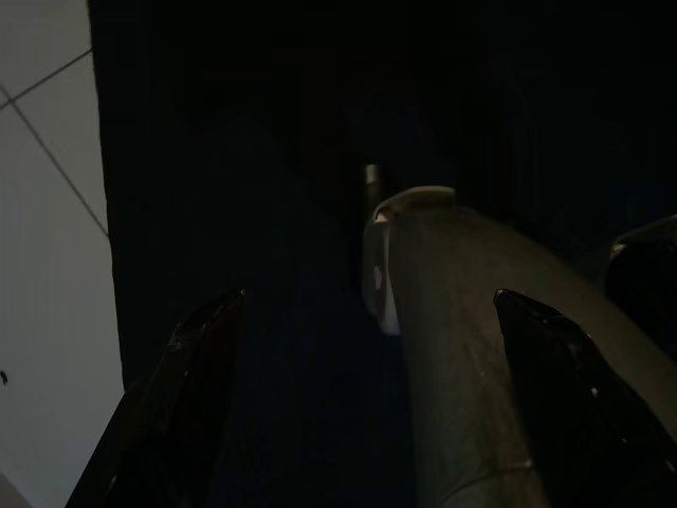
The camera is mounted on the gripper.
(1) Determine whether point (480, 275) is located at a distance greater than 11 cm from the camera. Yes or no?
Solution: yes
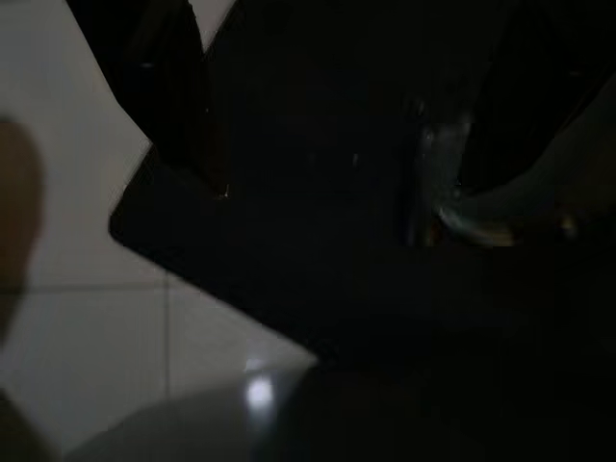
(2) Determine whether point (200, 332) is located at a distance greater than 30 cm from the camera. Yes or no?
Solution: yes
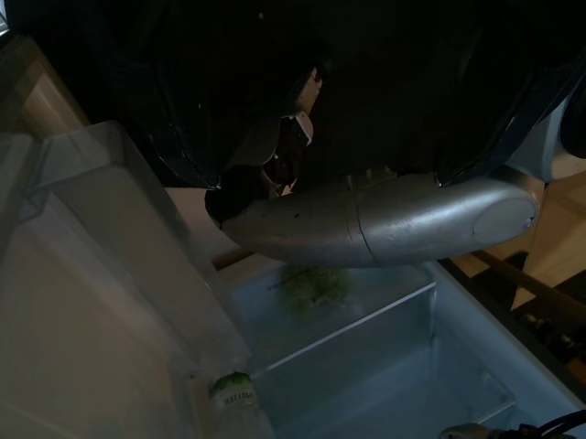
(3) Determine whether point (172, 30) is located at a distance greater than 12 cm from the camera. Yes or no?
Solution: no
